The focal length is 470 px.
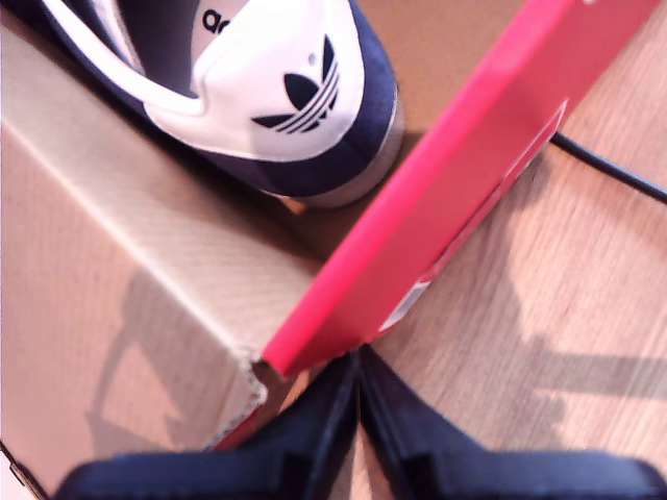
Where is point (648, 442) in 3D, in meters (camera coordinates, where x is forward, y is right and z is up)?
(0.162, 0.104, -0.063)

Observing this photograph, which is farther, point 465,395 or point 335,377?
point 465,395

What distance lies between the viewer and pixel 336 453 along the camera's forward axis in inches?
3.63

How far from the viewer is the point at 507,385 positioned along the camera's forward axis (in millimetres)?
178

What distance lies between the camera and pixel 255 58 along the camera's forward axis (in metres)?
0.103

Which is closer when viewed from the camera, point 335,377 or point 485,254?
point 335,377

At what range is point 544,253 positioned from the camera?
17.8 centimetres

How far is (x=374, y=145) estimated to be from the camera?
5.99 inches

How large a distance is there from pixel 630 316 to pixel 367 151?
110mm

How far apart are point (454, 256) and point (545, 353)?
49 millimetres

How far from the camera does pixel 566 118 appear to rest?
0.169m

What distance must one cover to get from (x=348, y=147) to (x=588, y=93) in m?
0.102

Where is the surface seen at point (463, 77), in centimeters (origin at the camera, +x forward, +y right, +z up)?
(19.2, 4.8, 7.4)

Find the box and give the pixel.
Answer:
[459,177]

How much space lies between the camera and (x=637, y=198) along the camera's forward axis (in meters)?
0.170

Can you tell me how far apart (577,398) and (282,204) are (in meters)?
0.141

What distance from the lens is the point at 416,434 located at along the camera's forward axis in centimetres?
8.4

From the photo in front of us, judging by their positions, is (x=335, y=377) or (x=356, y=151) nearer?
(x=335, y=377)
